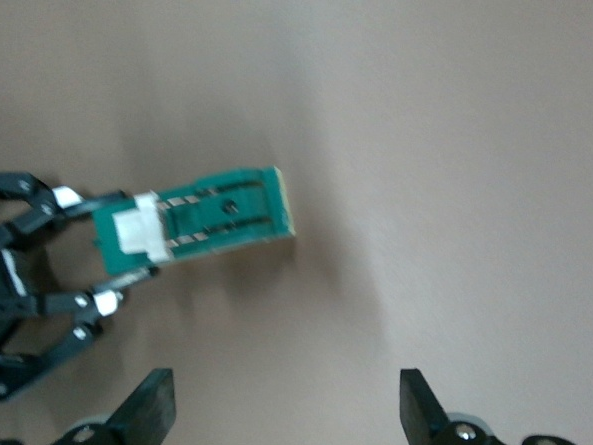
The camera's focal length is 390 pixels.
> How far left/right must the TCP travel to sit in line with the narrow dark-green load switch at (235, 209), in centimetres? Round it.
3 cm to the left, roughly.
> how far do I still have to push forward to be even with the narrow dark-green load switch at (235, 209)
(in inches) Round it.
About 3 in.
